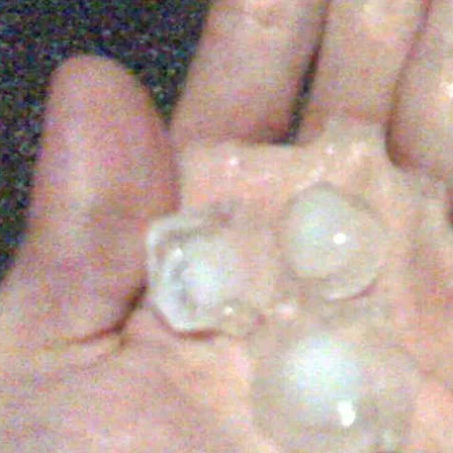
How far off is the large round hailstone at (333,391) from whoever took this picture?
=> 30.9 centimetres
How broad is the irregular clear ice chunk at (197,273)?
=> 2.5 centimetres
